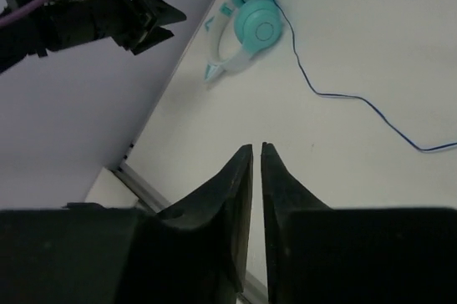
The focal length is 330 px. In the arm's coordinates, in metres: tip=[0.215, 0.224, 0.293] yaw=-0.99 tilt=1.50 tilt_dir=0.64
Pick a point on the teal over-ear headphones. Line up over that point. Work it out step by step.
Teal over-ear headphones: at (256, 22)
Where the gripper would land: (420, 250)
Gap right in the picture ≈ -0.147 m
Gap up in the picture ≈ 0.357 m
Picture right, in the arm's axes = (cos(yaw), sin(yaw)) = (cos(-0.99), sin(-0.99)) = (0.549, -0.836)
Picture up, in the arm's axes = (-sin(yaw), cos(yaw)) = (0.836, 0.549)
Move = gap right · picture right + gap up · picture up = -0.147 · (0.549, -0.836) + 0.357 · (0.836, 0.549) = (0.218, 0.319) m
New position = tip + move = (0.215, 0.224) + (0.218, 0.319) = (0.433, 0.543) m
Distance to move = √(0.218² + 0.319²) = 0.386 m
Lined up already (within 0.02 m)? 0.386 ≥ 0.02, so no
